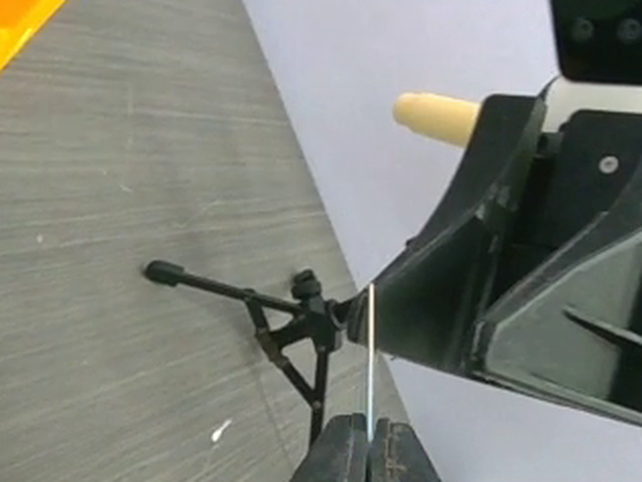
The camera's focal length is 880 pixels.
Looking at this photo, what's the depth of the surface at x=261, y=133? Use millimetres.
779
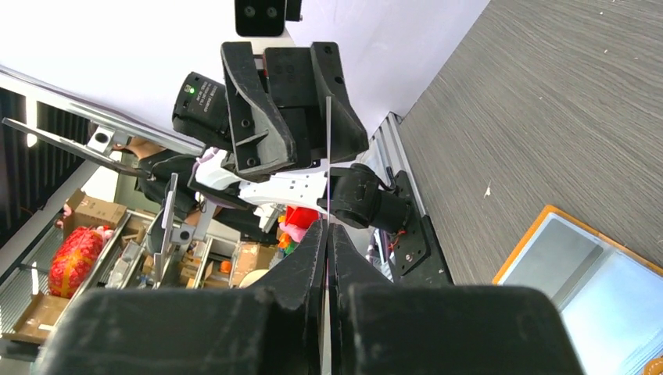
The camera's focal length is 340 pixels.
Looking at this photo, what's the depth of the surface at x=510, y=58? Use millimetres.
477
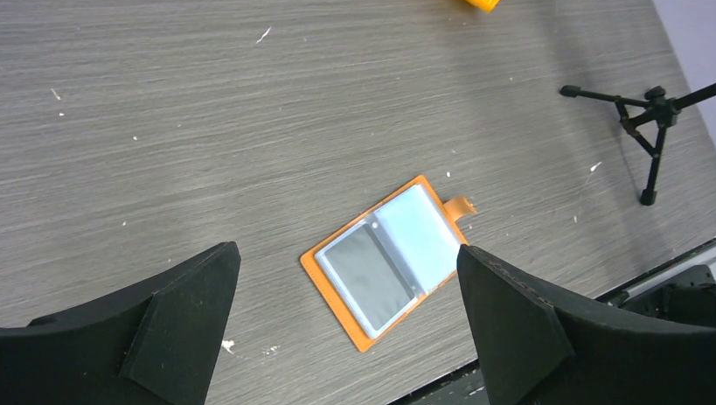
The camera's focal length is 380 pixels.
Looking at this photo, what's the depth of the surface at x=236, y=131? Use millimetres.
345
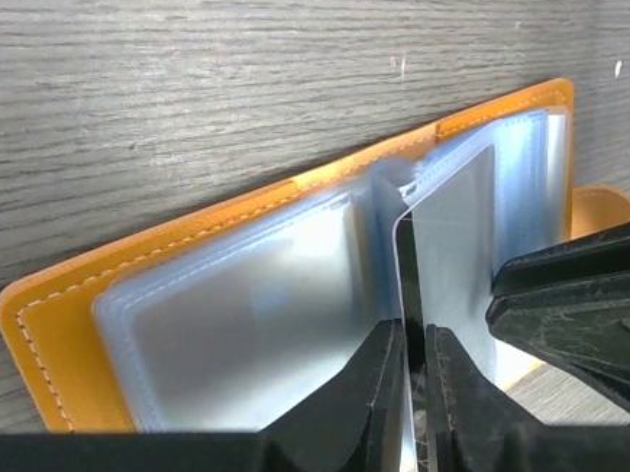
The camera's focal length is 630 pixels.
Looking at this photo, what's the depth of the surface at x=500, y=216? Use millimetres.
171
